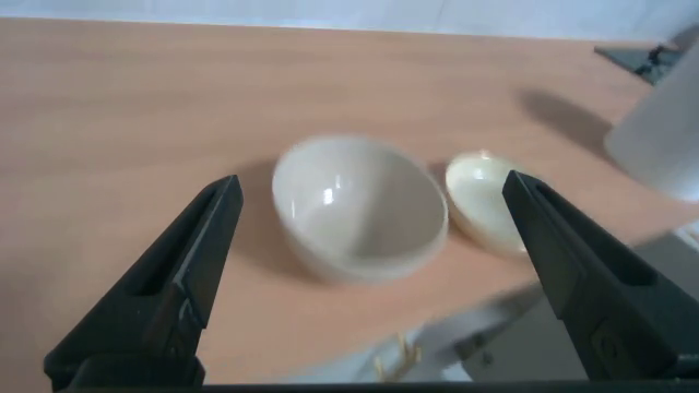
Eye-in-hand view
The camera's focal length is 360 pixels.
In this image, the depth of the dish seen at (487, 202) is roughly 38.5 centimetres.
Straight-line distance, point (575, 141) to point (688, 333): 57.4 centimetres.
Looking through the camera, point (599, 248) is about 8.8 centimetres away.
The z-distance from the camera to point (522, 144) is 49.9 centimetres.
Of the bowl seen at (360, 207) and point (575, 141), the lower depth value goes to the bowl seen at (360, 207).
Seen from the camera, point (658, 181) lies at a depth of 49.4 centimetres.
